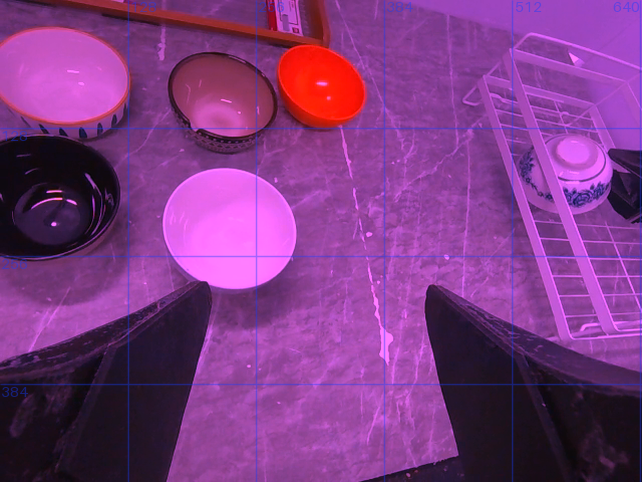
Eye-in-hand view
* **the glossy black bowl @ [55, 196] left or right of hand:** Left.
